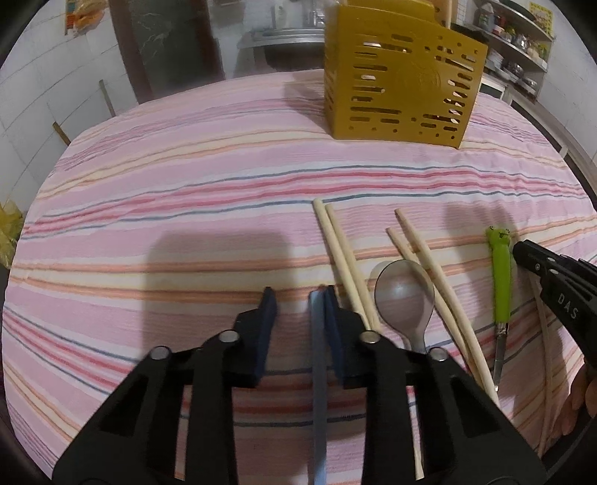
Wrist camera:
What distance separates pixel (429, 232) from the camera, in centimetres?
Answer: 13.8 centimetres
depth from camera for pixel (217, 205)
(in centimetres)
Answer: 15.6 centimetres
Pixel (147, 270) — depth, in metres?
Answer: 0.129 metres
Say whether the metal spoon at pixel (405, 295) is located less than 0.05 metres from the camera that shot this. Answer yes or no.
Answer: No
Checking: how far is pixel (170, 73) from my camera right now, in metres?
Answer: 1.030 metres
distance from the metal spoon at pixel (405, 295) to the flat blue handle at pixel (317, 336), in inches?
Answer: 2.0 inches
